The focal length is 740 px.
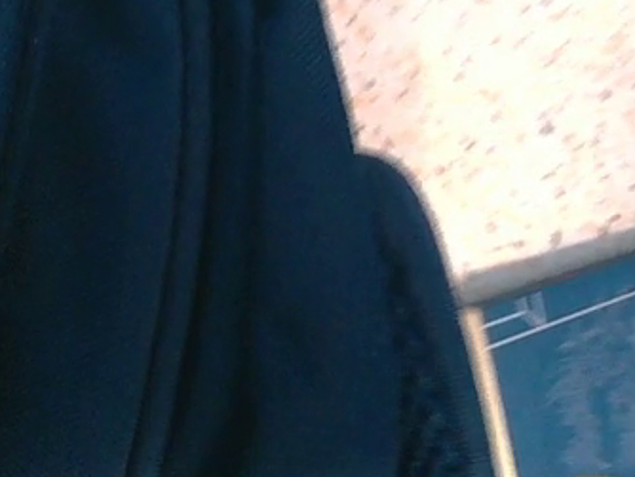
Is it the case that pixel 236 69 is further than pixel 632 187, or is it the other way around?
pixel 632 187

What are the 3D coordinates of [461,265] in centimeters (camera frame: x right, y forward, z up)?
(3.8, 20.0, -0.7)

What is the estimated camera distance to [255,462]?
0.133m

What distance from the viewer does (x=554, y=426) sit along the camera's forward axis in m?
0.201

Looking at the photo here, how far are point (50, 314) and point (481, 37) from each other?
144 mm

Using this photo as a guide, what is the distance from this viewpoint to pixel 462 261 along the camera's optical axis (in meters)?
0.201

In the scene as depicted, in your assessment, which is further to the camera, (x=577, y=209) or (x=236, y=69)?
(x=577, y=209)

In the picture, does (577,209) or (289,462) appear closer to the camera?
(289,462)

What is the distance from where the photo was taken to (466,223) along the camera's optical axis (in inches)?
7.95

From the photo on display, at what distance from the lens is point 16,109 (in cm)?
12.0

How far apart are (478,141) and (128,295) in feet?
0.385

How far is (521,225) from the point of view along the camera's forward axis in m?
0.212

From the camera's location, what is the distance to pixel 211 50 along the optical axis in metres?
0.145

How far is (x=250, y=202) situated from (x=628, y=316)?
0.129 m

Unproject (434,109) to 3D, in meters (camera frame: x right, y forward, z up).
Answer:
(0.030, 0.199, 0.034)

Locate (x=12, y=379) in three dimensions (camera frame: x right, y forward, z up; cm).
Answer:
(-4.8, 11.4, -2.2)

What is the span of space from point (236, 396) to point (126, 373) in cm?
2.5

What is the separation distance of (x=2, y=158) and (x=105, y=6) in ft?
0.122

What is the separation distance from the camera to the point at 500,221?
8.20 inches

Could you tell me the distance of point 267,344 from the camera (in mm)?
138

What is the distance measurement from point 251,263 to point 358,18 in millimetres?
79
